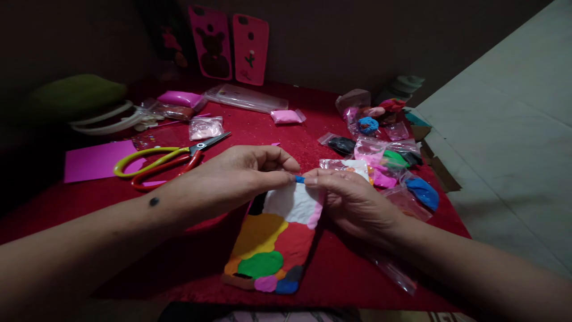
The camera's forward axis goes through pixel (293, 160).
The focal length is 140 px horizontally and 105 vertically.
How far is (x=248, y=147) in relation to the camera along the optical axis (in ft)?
0.413

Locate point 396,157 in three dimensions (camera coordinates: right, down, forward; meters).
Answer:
(0.191, -0.008, 0.262)

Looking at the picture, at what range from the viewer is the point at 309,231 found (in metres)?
0.149

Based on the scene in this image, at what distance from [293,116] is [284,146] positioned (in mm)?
102

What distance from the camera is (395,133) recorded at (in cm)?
36.4

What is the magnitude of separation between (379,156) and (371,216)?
186 mm

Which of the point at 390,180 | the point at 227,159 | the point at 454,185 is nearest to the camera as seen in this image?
the point at 227,159

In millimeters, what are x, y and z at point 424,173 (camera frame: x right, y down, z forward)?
(266, 33, 288)

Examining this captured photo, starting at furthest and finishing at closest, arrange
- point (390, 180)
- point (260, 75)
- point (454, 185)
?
1. point (454, 185)
2. point (260, 75)
3. point (390, 180)

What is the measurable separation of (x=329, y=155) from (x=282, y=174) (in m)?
0.172

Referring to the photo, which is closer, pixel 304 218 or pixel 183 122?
pixel 304 218

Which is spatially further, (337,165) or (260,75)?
(260,75)

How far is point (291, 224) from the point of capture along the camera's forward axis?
148 mm

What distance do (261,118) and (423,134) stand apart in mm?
1652

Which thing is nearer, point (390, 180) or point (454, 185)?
point (390, 180)

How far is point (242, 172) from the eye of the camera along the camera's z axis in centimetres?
10.6

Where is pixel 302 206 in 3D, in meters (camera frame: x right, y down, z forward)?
(0.010, 0.066, 0.152)

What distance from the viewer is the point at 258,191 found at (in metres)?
0.103

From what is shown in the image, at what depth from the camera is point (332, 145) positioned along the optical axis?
0.922 feet

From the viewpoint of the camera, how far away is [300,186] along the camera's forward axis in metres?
0.155

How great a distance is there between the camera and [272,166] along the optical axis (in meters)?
0.161

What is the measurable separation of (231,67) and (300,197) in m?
0.464

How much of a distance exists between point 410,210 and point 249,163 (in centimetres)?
26.3
